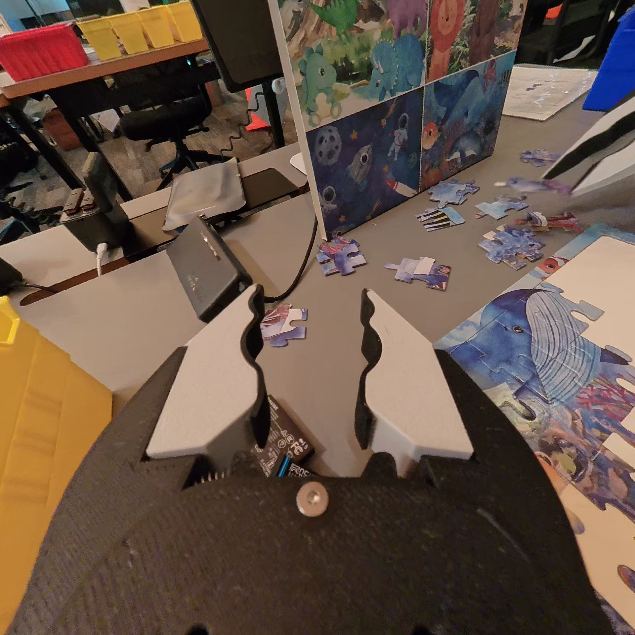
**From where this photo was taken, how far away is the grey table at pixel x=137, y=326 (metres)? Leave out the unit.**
0.266

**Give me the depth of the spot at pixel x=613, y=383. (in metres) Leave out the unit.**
0.182

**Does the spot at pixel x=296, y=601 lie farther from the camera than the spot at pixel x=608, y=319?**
no

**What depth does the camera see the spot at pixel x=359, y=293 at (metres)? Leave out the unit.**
0.259

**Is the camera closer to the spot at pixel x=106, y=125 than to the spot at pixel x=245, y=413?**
no

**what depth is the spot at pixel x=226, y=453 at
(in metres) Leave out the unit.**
0.065

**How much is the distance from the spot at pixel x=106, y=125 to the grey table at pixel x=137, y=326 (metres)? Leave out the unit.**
3.990

